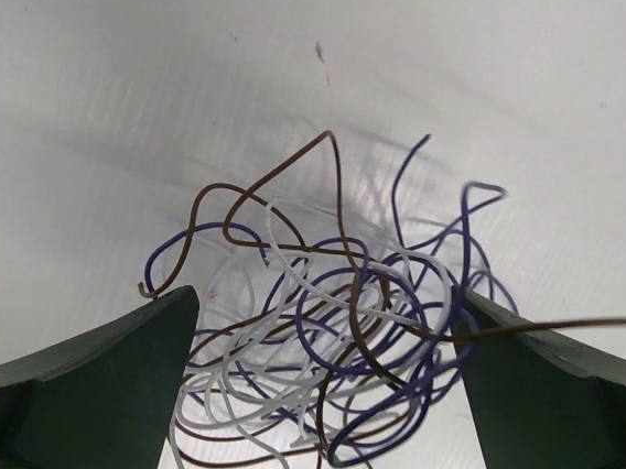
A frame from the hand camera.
Operator: Pixel x=29, y=45 or pixel x=136, y=334, which one's closer?
Robot: Pixel x=136, y=334.
Operator: At what distance from the camera does pixel x=483, y=137 appear (mm)?
Robot: ~192 mm.
Operator: How far is pixel x=136, y=334 to pixel x=29, y=45 (mm)?
Robot: ~123 mm.
Operator: How far from pixel x=456, y=382 is pixel x=508, y=1 (mm)?
Robot: ~181 mm.
Operator: Pick the farther one: pixel x=508, y=1 or pixel x=456, y=382.
Robot: Pixel x=456, y=382.
Operator: Work out how far pixel x=191, y=75 is from the camera's viewpoint. Answer in mm.
Robot: ~169 mm.
Operator: Give me the depth of pixel x=88, y=233. Answer in mm.
Robot: ~178 mm.
